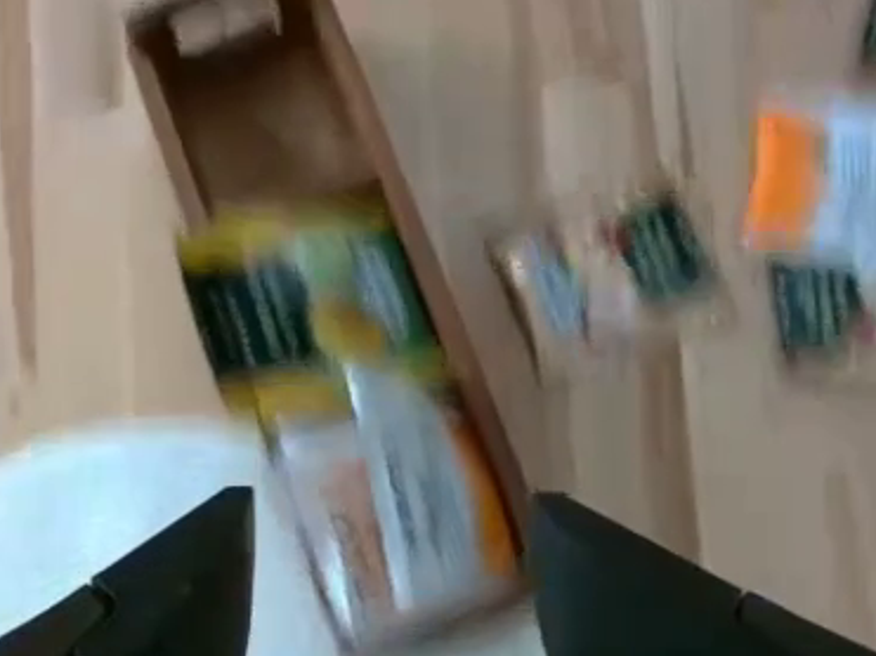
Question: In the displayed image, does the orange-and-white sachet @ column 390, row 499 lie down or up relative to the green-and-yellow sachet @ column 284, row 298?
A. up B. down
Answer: B.

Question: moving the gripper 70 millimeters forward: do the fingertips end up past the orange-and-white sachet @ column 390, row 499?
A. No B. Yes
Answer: A.

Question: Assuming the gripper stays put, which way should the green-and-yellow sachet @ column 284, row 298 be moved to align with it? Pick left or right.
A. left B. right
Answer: B.

